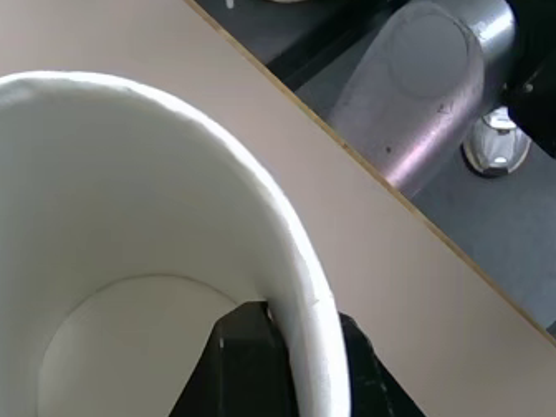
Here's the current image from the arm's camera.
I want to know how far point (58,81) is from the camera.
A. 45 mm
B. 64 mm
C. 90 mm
B
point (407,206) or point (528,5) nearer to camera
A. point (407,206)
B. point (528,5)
A
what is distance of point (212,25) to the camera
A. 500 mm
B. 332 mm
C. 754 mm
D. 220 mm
B
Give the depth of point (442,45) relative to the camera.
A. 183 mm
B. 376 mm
B
